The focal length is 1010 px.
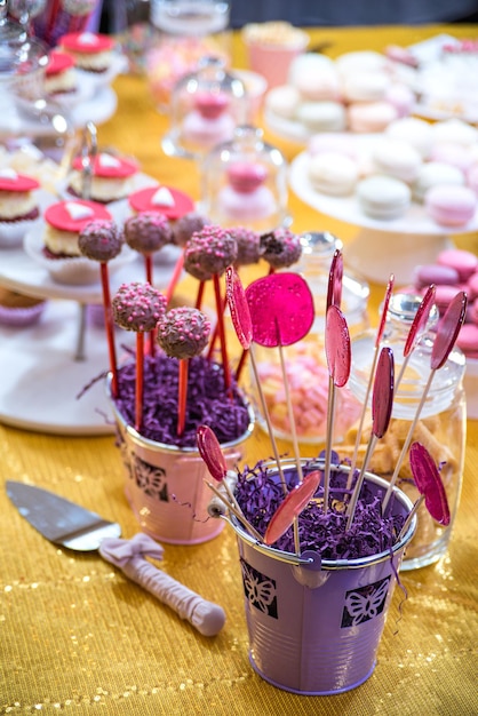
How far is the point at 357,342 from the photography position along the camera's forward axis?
1.10m

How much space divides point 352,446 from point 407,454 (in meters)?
0.08

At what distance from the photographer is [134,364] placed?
3.76ft

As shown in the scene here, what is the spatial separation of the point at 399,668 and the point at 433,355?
0.30 meters

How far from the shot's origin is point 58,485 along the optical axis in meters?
1.16

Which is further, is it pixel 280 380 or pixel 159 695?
pixel 280 380

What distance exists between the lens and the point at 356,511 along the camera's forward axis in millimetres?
859

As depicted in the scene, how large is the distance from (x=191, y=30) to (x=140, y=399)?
139cm

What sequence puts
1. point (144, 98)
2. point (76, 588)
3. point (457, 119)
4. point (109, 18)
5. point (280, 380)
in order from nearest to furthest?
point (76, 588) → point (280, 380) → point (457, 119) → point (144, 98) → point (109, 18)

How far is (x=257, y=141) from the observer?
175 cm

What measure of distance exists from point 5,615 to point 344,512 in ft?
1.14

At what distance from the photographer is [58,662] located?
0.91 metres

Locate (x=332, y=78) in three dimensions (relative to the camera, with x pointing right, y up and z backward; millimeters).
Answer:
(175, 526, -1910)

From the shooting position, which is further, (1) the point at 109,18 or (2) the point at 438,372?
(1) the point at 109,18

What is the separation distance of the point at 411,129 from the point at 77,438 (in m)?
0.83

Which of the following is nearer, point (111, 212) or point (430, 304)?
point (430, 304)

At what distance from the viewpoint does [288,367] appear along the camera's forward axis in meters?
1.26

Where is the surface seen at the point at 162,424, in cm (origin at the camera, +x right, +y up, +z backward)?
(-8, -7, -105)

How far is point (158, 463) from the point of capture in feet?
3.41

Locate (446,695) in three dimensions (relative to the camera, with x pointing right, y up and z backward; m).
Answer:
(0.18, -0.30, -0.89)

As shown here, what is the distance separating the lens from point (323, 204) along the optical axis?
1.56 metres

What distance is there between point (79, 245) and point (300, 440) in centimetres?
38

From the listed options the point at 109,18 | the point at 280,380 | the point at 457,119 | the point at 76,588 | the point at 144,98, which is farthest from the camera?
the point at 109,18
